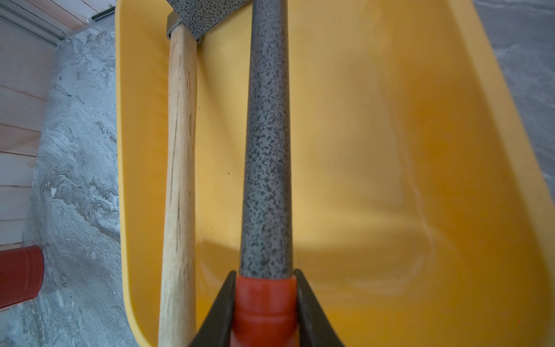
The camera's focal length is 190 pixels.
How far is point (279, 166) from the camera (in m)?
0.08
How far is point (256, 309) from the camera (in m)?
0.06
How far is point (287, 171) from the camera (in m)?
0.09
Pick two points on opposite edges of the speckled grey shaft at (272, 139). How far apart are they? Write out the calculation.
Actual size ≈ 2.0 cm
Edges: (246, 139), (289, 139)
Apparent size = 289 - 246 = 43 px
